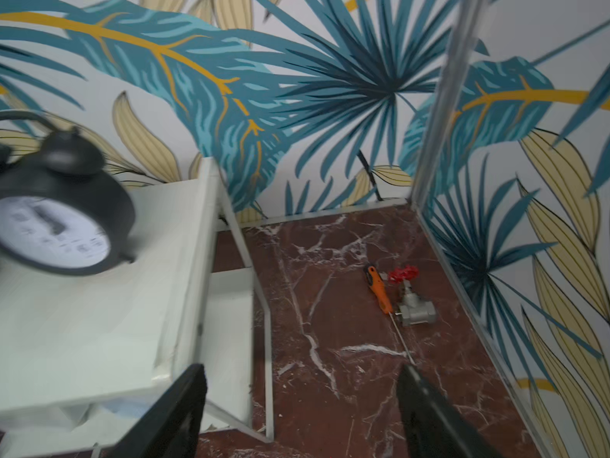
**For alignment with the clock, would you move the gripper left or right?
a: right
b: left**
b

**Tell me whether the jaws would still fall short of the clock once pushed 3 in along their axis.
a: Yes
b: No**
a

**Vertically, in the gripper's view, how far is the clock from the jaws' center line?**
Up 0.6 in.

